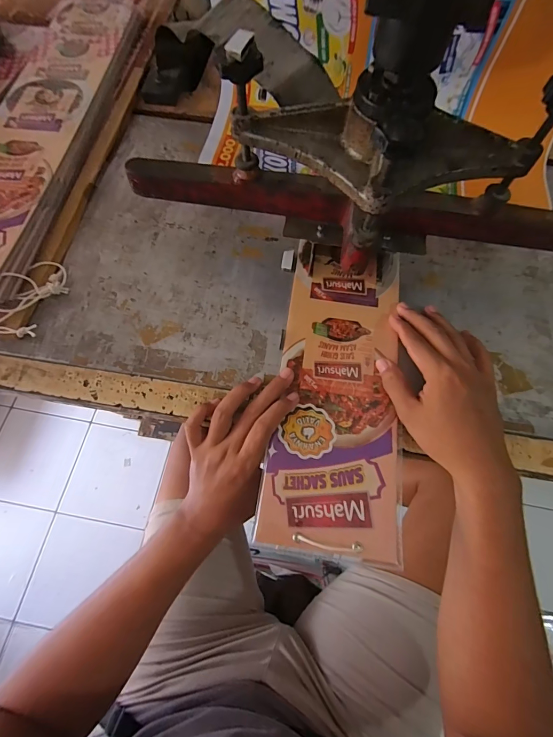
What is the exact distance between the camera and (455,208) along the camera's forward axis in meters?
0.341

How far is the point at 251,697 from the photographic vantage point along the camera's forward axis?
38.6 cm

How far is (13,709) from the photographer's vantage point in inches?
12.22

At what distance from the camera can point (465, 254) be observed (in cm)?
43.0

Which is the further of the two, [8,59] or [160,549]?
[8,59]

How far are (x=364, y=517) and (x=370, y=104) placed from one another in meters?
0.333

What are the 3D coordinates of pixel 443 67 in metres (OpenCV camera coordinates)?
(0.217, -0.392, 0.449)

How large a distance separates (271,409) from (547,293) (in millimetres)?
362

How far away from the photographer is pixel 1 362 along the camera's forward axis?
36.5 cm

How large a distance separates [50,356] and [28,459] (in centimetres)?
110.1

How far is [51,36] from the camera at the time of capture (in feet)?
1.776

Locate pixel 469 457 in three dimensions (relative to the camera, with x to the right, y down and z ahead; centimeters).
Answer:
(16.5, 7.6, 29.4)

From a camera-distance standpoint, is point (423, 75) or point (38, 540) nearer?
point (423, 75)

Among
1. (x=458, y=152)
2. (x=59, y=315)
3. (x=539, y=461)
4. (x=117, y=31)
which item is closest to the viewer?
(x=458, y=152)

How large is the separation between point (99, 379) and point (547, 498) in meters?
1.547

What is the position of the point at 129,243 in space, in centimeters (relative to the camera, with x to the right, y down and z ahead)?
(-18.2, -15.5, 42.7)

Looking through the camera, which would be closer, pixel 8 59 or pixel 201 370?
pixel 201 370

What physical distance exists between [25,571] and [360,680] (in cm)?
114.0

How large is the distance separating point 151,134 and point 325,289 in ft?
1.192

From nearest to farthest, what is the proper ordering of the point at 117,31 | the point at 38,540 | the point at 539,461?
1. the point at 539,461
2. the point at 117,31
3. the point at 38,540

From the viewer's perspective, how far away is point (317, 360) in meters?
0.366

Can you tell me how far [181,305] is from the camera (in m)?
0.393

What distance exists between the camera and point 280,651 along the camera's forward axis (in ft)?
1.448
